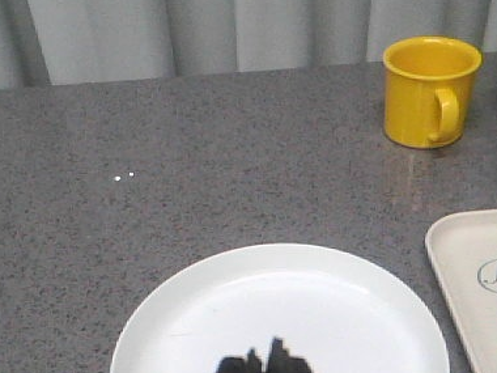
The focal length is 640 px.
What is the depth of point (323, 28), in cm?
66.8
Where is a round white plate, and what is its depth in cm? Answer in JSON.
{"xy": [342, 313], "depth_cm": 40.1}
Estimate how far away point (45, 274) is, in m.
0.448
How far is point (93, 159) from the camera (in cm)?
56.1
